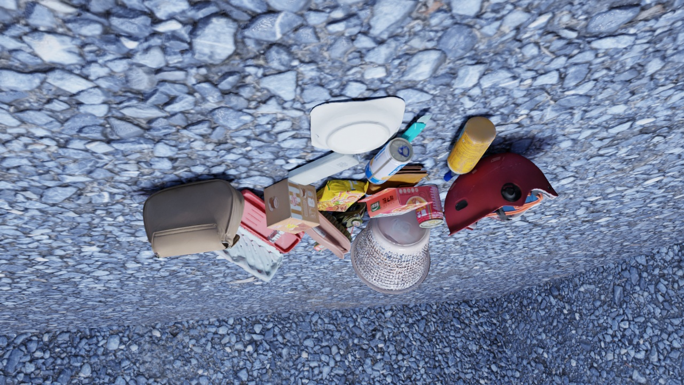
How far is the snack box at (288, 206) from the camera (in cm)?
108.7
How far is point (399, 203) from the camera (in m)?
1.10
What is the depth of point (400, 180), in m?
1.10
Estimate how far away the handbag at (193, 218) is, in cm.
100.4
